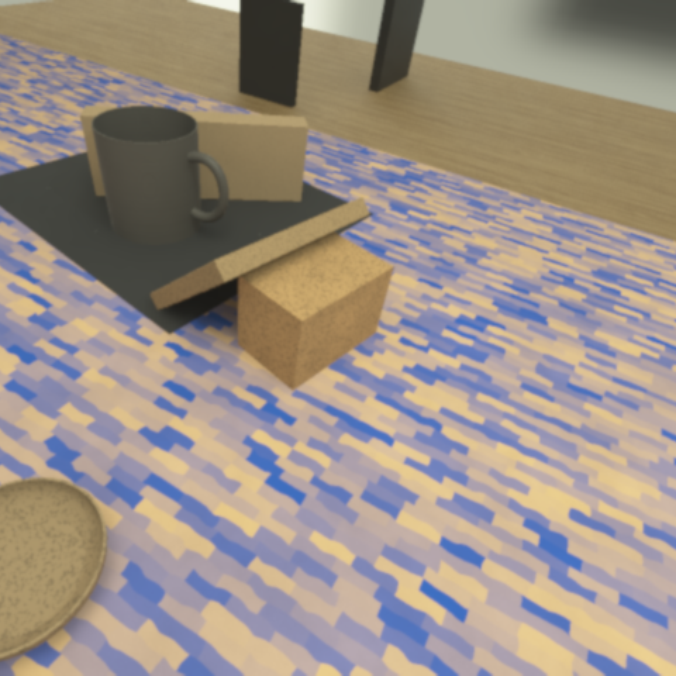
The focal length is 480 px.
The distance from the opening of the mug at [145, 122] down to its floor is 3.9 inches.
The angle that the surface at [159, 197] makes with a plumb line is 1 deg.
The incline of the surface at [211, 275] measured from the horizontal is 89 deg.
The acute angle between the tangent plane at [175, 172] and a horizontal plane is 90 deg.
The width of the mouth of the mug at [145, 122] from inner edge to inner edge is 3.8 inches.
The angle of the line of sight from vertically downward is 48 deg.
